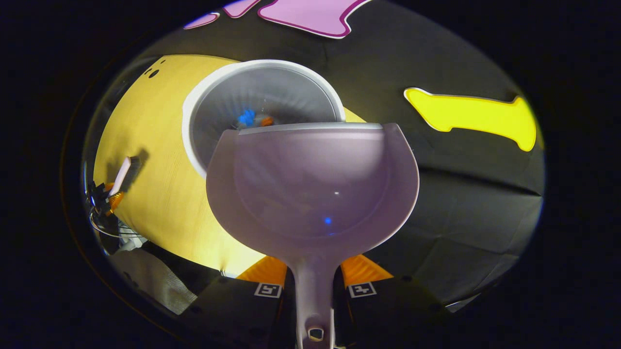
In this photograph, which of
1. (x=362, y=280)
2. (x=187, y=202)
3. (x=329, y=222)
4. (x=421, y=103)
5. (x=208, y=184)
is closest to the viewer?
(x=362, y=280)

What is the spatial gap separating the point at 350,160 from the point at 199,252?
0.541 meters

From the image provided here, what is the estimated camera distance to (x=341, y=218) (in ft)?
0.525

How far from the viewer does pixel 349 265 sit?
0.327ft

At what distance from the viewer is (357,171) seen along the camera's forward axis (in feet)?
0.566

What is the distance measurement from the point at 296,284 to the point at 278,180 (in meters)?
0.125

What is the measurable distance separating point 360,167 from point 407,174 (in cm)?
5.6

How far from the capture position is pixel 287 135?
172 millimetres

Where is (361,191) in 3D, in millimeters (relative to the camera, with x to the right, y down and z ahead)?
(56, 17, 169)

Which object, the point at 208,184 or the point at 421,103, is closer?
the point at 208,184

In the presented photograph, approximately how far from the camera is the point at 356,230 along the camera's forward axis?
5.77 inches

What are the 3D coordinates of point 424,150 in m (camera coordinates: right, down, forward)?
(0.362, -0.103, 0.394)

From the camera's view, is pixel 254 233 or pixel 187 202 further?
pixel 187 202

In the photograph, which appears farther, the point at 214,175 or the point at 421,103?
the point at 421,103

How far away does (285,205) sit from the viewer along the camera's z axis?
0.557 feet

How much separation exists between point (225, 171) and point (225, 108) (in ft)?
0.526

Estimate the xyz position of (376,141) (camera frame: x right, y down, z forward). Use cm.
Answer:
(7.8, -5.0, 16.9)

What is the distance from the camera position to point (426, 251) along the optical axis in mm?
476

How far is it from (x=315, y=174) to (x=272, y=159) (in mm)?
53

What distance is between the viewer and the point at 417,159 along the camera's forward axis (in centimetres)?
49.2

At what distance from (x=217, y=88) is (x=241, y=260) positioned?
531 mm

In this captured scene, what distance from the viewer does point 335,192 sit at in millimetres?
172

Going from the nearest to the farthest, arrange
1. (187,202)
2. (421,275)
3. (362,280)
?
(362,280), (187,202), (421,275)
